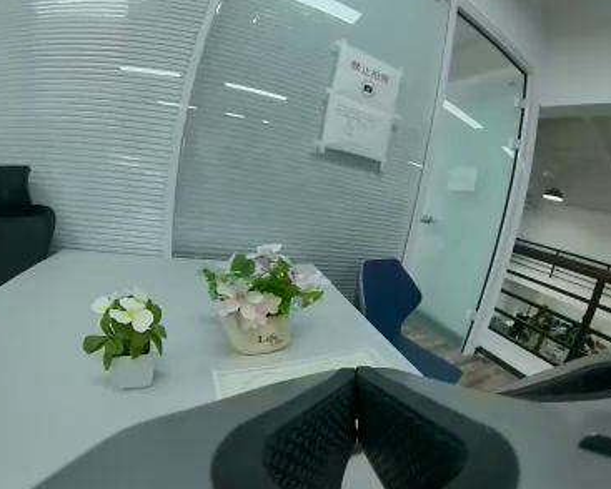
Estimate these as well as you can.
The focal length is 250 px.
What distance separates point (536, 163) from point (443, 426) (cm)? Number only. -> 306.6
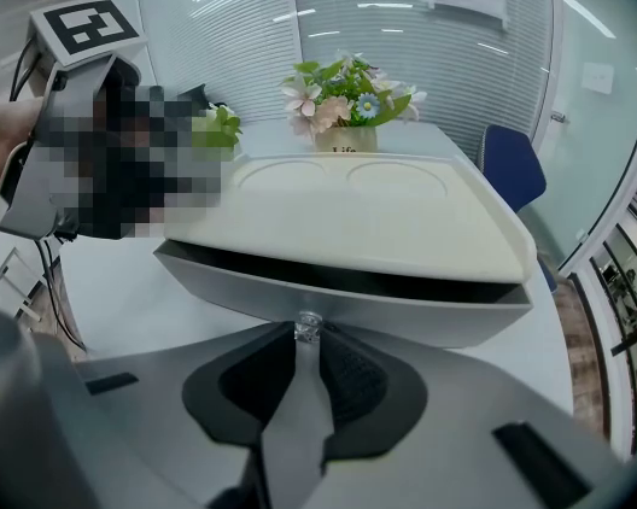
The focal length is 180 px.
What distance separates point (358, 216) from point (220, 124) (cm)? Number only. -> 27.2
